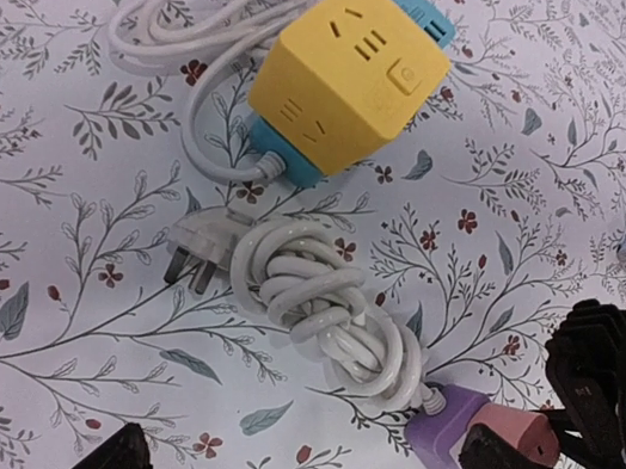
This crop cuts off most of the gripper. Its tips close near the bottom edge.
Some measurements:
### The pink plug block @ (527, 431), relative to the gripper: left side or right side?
right

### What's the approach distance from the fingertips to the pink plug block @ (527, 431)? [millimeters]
53

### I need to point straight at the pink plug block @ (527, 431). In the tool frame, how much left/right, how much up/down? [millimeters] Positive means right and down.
(112, 72)

